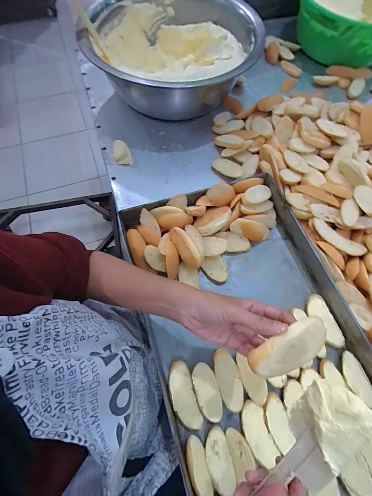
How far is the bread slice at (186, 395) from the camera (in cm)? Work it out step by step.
Opposite edges: (173, 361), (194, 430)
Actual size ~ 12.7 cm
Size in pixels = sqrt((194 - 173)**2 + (430 - 361)**2) = 72 px
Focal length ~ 230 px
Depth = focal length * actual size / size in pixels = 230 * 12.7 / 72 = 40.6 cm
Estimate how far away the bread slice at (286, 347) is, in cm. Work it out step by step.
Opposite edges: (253, 372), (325, 327)
Actual size ~ 9.4 cm
Size in pixels = sqrt((325 - 253)**2 + (372 - 327)**2) = 85 px
Depth = focal length * actual size / size in pixels = 230 * 9.4 / 85 = 25.4 cm
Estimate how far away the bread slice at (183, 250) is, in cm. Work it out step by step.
Opposite edges: (172, 228), (198, 268)
Actual size ~ 10.0 cm
Size in pixels = sqrt((198 - 172)**2 + (268 - 228)**2) = 48 px
Depth = focal length * actual size / size in pixels = 230 * 10.0 / 48 = 47.9 cm
